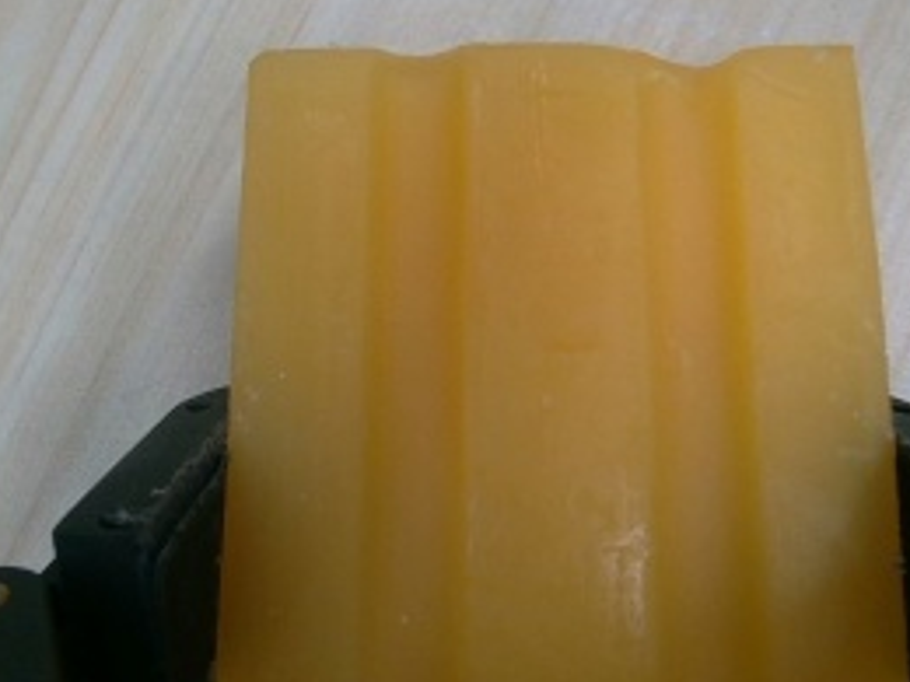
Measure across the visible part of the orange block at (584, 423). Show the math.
True size ≈ 6.3 cm
Opposite edges: (232, 423), (890, 423)
Size in the image = 890 - 232 = 658 px
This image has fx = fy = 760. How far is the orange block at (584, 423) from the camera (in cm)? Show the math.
Depth = focal length × true size / size in the image = 760 × 6.3 / 658 = 7.3 cm
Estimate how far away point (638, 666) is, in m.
0.07
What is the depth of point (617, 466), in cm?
7.1
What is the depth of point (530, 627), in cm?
6.9
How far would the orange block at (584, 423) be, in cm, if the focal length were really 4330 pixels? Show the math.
Depth = focal length × true size / size in the image = 4330 × 6.3 / 658 = 41.5 cm
